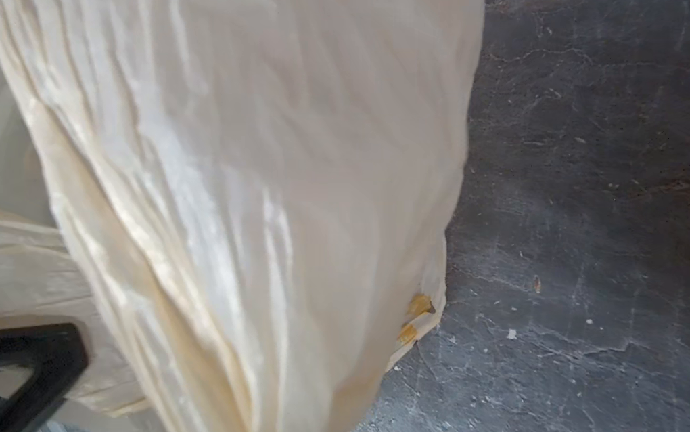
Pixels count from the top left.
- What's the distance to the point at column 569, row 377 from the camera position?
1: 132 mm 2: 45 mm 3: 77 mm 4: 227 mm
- 4
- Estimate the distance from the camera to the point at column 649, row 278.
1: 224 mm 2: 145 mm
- 1
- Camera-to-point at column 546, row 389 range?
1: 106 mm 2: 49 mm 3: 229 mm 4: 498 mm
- 3
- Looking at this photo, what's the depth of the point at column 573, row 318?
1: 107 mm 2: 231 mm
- 2
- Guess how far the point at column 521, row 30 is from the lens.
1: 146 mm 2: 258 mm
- 2
